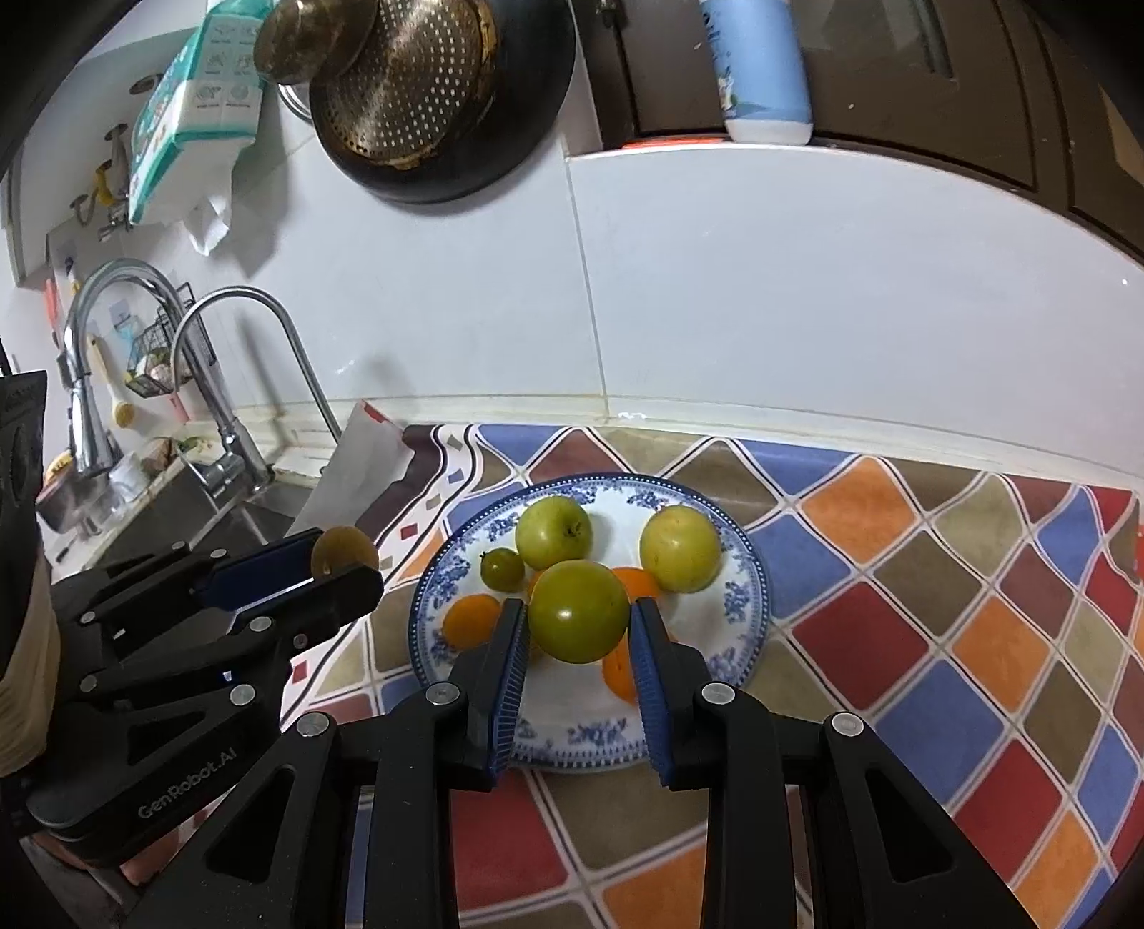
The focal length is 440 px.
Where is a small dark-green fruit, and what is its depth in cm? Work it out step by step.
Position in the image: (502, 567)
Edge pixels: (480, 570), (525, 570)
Apparent span = 525 − 480 = 45 px
Physical span ≈ 2.8 cm
Distance from the camera = focal length × physical span / apparent span = 440 × 2.8 / 45 = 27.4 cm
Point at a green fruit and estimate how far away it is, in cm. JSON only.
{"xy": [578, 610], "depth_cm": 11.1}
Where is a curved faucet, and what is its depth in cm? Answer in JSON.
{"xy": [212, 387], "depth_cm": 41.1}
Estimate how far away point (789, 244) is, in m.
0.218
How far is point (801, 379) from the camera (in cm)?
27.2
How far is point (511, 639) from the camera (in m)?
0.098
